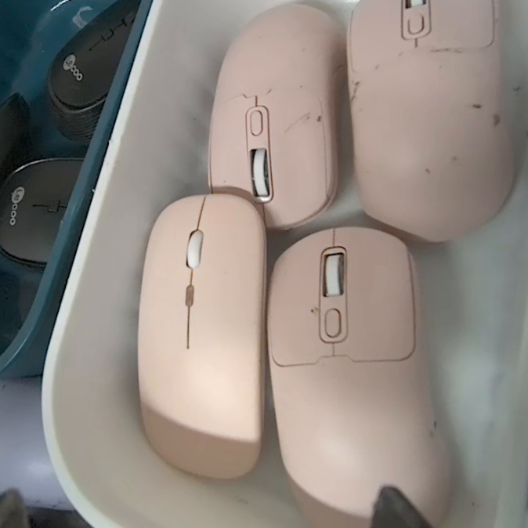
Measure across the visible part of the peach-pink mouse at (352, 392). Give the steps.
Actual size ≈ 5.3 cm
Edges: (274, 407), (428, 378)
Size in pixels = √((428 - 274)² + (407 - 378)²) = 157 px
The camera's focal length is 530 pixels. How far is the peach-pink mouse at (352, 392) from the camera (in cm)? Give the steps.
Depth = focal length · actual size / size in pixels = 530 · 5.3 / 157 = 17.9 cm
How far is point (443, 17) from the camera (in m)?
0.200
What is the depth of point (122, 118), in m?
0.222
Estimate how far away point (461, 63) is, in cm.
19.0
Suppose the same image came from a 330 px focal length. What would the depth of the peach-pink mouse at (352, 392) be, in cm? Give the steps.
Depth = focal length · actual size / size in pixels = 330 · 5.3 / 157 = 11.1 cm
